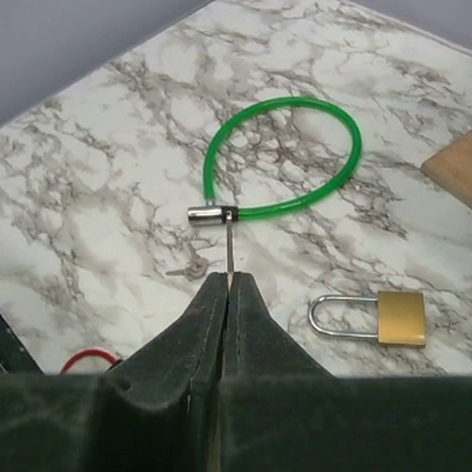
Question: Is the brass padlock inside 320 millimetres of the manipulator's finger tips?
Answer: no

